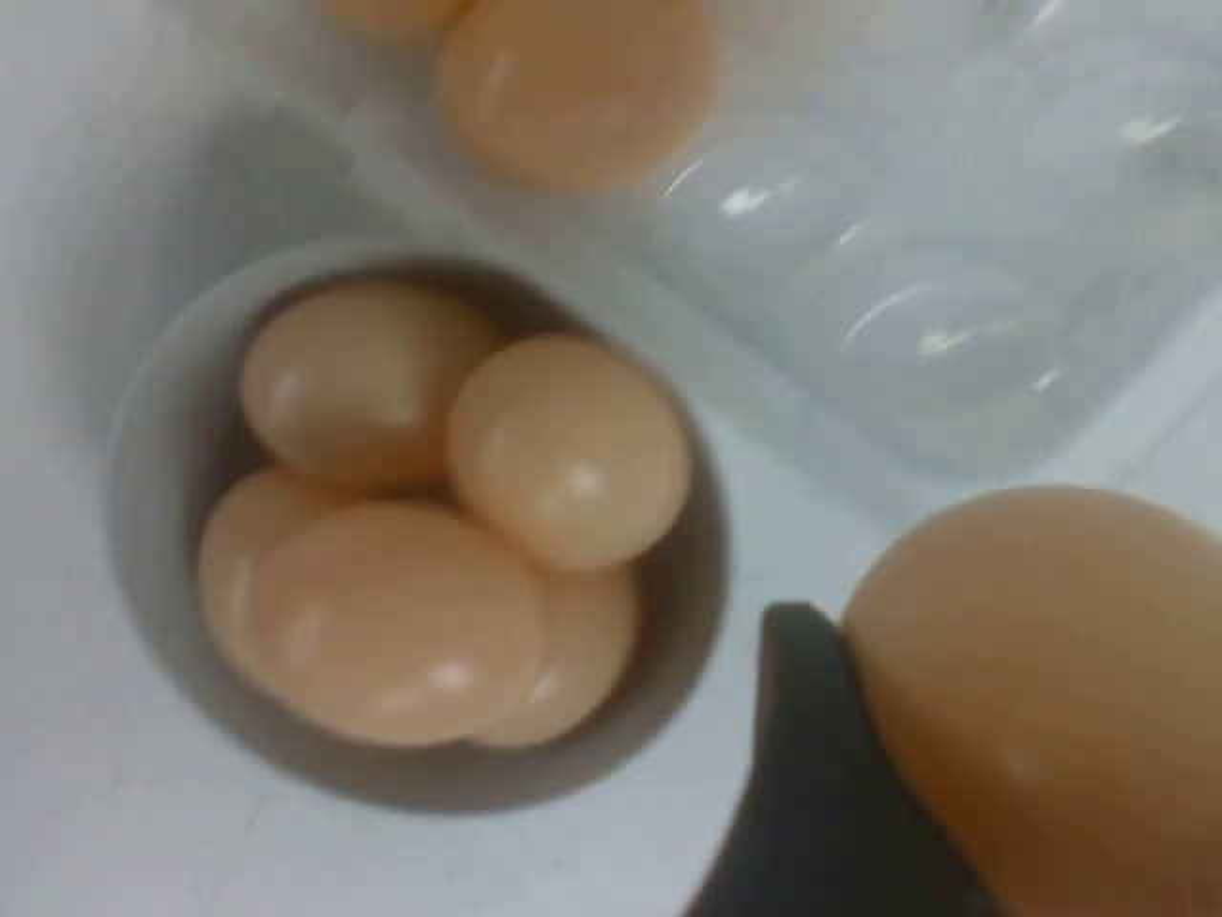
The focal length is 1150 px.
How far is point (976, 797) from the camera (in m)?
0.102
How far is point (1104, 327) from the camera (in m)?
0.237
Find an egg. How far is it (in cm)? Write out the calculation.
Location: (569, 449)
Edge pixels: (470, 377), (670, 527)
Size in the image = √((670 − 470)² + (527 − 377)²) = 250 px
True size ≈ 4.7 cm
Depth = focal length × true size ÷ size in the image = 1150 × 4.7 ÷ 250 = 21.6 cm
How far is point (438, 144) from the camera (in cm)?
24.4
